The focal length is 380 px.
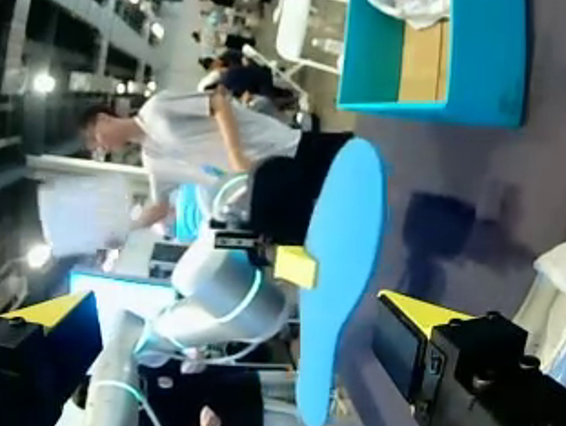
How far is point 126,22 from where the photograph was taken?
6.21 metres

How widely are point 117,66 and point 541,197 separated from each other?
292.88 inches

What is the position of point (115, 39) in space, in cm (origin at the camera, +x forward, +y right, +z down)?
(623.3, -316.2, -326.4)

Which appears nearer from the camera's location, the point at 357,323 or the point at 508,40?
the point at 508,40

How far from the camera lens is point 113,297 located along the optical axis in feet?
6.80

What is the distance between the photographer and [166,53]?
6.31 meters

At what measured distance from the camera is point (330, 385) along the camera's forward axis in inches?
10.74

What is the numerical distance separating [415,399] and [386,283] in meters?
0.71

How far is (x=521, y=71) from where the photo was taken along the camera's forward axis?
0.41 m

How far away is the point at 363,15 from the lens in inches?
27.39

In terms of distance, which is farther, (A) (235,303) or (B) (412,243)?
(B) (412,243)

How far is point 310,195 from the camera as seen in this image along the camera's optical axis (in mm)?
392

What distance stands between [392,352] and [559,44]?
45.7 centimetres

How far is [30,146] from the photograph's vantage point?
535.8 cm

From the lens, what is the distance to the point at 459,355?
7.4 cm

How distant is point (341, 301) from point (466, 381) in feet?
0.61

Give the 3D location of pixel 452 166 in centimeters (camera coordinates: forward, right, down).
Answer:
(58.7, 28.1, -6.8)

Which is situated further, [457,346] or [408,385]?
[408,385]

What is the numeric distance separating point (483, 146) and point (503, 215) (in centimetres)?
11.1

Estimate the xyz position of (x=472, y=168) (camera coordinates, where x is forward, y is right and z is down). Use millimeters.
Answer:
(536, 292, -59)

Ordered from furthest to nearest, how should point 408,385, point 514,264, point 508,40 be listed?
point 514,264 > point 508,40 > point 408,385

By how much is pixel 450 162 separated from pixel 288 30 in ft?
5.66

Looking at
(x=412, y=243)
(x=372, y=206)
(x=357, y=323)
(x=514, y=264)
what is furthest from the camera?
(x=357, y=323)
